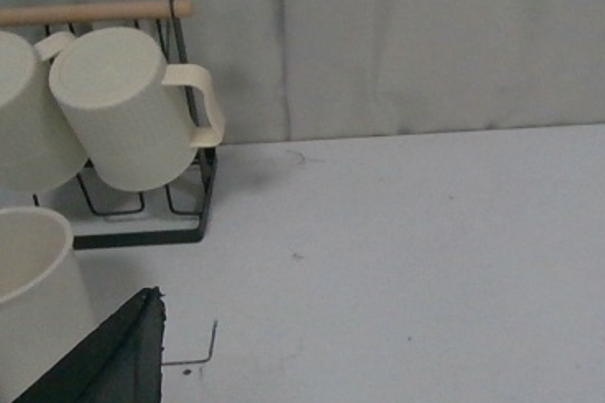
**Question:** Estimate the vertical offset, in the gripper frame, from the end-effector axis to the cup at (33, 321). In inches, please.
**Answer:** It's 7.9 inches down in the gripper's frame.

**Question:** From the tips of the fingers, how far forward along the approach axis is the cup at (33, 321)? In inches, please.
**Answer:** I'd say 7.5 inches.

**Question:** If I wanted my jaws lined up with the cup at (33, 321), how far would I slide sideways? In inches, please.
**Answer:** Maybe 7.4 inches left.

